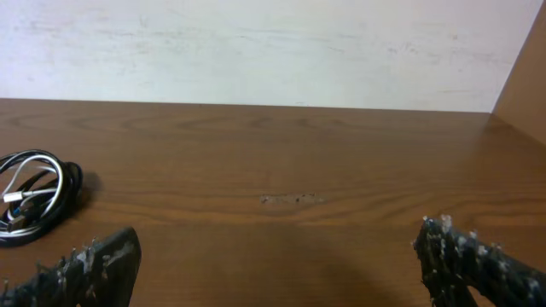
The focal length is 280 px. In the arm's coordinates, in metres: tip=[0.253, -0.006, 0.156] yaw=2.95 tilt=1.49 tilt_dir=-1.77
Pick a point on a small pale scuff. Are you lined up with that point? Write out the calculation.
Small pale scuff: at (293, 199)
Where the gripper would land if lowered straight down: below the picture
Error right in the picture ≈ 0.035 m
Error up in the picture ≈ 0.222 m
Picture right, in the arm's axes = (cos(yaw), sin(yaw)) = (cos(2.95), sin(2.95)) = (-0.982, 0.190)
Picture up, in the arm's axes = (-sin(yaw), cos(yaw)) = (-0.190, -0.982)
Move = error right * picture right + error up * picture up = 0.035 * (-0.982, 0.190) + 0.222 * (-0.190, -0.982) = (-0.077, -0.211) m
Goal = tip + move = (0.253, -0.006) + (-0.077, -0.211) = (0.176, -0.217) m
Length of the move = sqrt((-0.077)^2 + (-0.211)^2) = 0.225 m
Lined up (within 0.02 m)? 0.225 >= 0.02, so no
